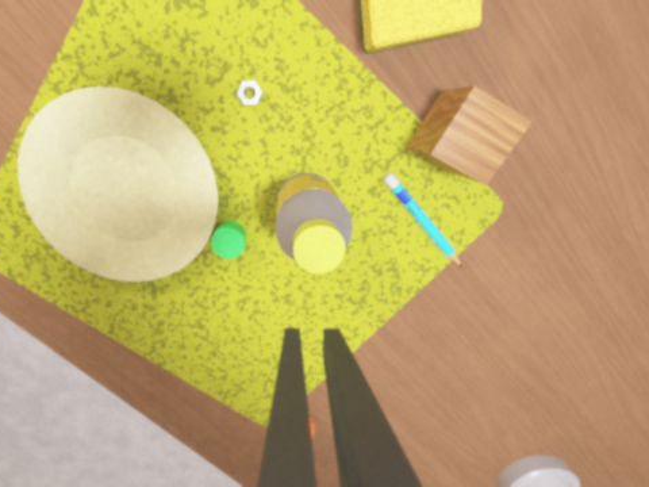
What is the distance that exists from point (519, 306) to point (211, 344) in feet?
1.04

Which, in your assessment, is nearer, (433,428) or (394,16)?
(394,16)

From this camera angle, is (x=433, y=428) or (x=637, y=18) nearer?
(x=637, y=18)

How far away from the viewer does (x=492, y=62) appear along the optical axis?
28.6cm

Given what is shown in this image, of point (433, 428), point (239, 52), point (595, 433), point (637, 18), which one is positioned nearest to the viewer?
point (239, 52)

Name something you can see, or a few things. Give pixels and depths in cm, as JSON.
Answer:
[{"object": "bottle", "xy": [313, 222], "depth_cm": 20.2}, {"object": "plate", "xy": [118, 184], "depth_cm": 27.6}, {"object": "pen", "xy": [421, 217], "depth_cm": 31.5}, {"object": "cylinder", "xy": [229, 240], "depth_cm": 28.9}, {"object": "cube", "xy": [469, 133], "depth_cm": 25.3}, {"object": "nut", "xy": [242, 92], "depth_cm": 26.0}]

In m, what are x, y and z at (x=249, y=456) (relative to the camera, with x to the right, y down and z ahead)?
(-0.095, 0.263, 0.415)

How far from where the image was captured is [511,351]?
15.54 inches

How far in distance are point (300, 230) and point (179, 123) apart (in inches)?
5.64

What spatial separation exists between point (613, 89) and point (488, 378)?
0.29 metres

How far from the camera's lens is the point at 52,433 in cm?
116.7

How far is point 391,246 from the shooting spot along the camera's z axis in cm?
33.3

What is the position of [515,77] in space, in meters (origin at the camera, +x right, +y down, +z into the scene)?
(0.148, -0.131, 0.292)

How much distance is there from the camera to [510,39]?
0.923 feet

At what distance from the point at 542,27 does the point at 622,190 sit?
16.2cm

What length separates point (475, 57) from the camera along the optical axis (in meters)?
0.28

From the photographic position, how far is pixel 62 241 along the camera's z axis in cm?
27.9

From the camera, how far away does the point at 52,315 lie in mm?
317
